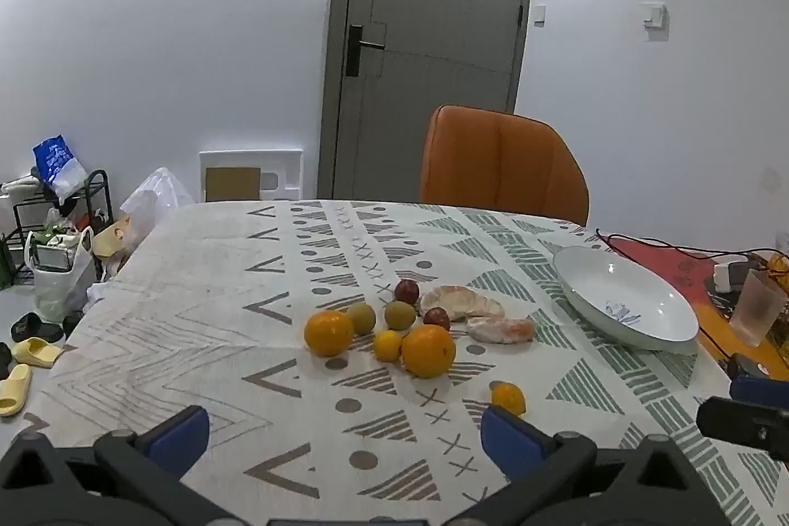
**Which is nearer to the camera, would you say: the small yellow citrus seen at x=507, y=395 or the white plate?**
the small yellow citrus

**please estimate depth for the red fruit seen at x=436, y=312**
358mm

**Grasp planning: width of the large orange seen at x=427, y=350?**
41mm

